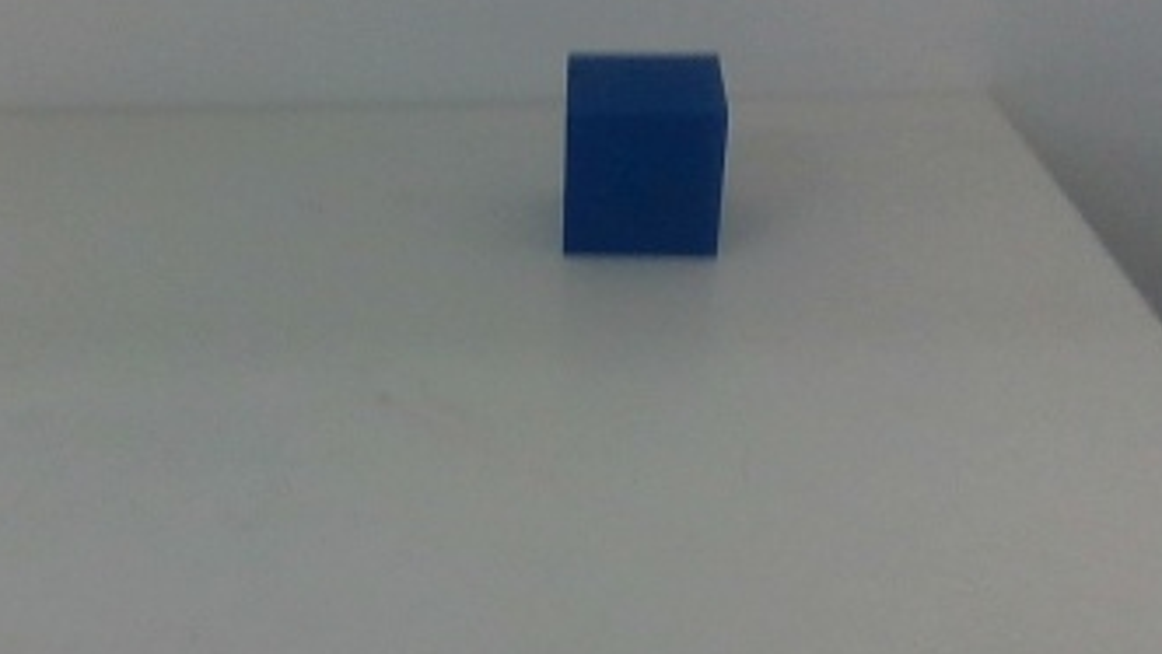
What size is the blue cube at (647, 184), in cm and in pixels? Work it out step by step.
True size ≈ 6.8 cm
Endpoints: (647, 54), (647, 257)
Size in pixels = 257 - 54 = 203 px
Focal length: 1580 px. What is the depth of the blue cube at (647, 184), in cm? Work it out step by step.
Depth = focal length · true size / size in pixels = 1580 · 6.8 / 203 = 52.9 cm
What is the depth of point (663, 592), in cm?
36.9
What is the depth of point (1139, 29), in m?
0.621
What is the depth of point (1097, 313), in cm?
47.6
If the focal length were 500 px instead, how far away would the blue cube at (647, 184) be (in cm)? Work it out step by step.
Depth = focal length · true size / size in pixels = 500 · 6.8 / 203 = 16.7 cm
